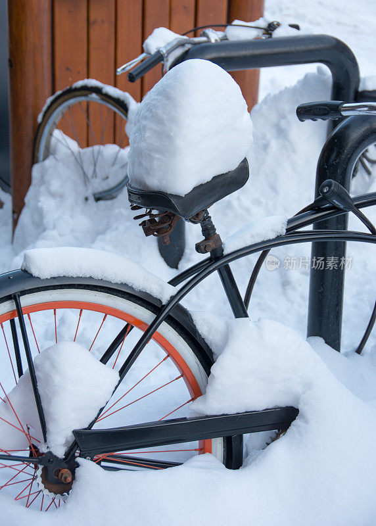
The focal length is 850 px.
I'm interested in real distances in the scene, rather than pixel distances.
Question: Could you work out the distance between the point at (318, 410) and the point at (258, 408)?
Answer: Roughly 0.11 m.

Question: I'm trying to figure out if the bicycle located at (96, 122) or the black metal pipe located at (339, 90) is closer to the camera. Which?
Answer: The black metal pipe is closer to the camera.

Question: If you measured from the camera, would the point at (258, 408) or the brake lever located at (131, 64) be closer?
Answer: It's the point at (258, 408).

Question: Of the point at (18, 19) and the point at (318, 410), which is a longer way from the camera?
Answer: The point at (18, 19) is further away.

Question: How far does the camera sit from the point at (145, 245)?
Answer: Looks like 2.61 m.

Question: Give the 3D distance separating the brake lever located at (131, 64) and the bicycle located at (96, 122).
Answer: It comes to 1.09 m.

